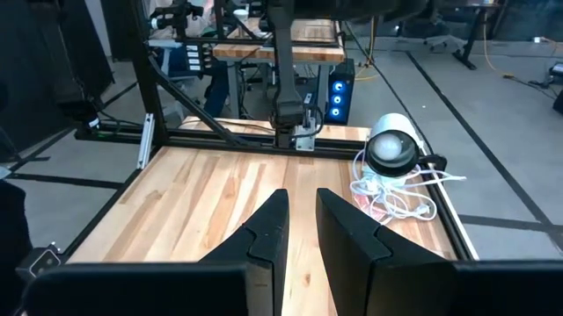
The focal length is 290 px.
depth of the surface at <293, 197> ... 0.69 meters
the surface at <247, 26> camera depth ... 1.92 meters
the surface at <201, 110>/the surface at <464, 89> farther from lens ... The surface at <464, 89>
